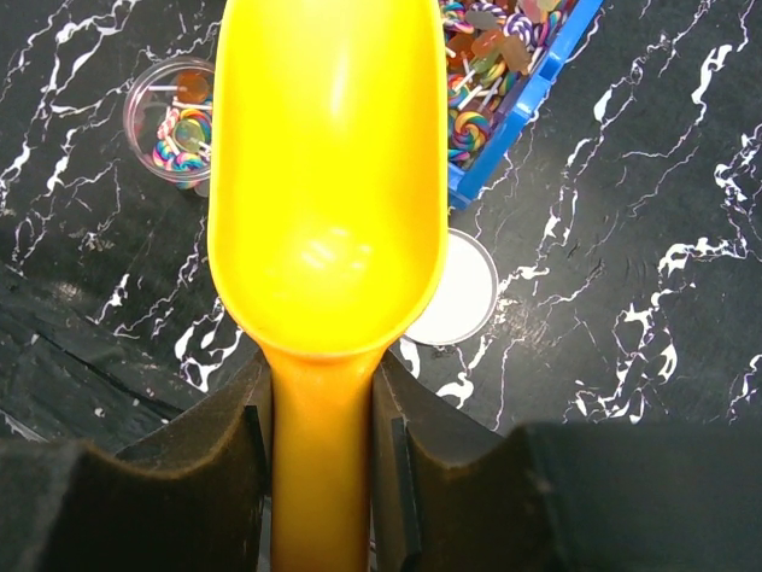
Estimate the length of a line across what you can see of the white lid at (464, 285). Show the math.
Physical span ~ 7.9 cm
Edge pixels: (440, 344), (482, 245)
Span in the image = sqrt((482 - 440)**2 + (344 - 245)**2) = 108 px
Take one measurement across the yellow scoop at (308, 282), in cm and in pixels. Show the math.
Physical span ~ 5.3 cm
Edge pixels: (215, 282), (437, 282)
Span in the image = 437 - 215 = 222 px
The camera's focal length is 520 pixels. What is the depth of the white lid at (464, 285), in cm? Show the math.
Depth = focal length * physical span / span in the image = 520 * 7.9 / 108 = 38.0 cm
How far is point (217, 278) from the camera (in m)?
0.126
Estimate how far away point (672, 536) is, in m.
0.030
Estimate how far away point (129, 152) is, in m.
0.411
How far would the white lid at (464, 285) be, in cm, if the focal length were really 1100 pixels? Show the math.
Depth = focal length * physical span / span in the image = 1100 * 7.9 / 108 = 80.5 cm
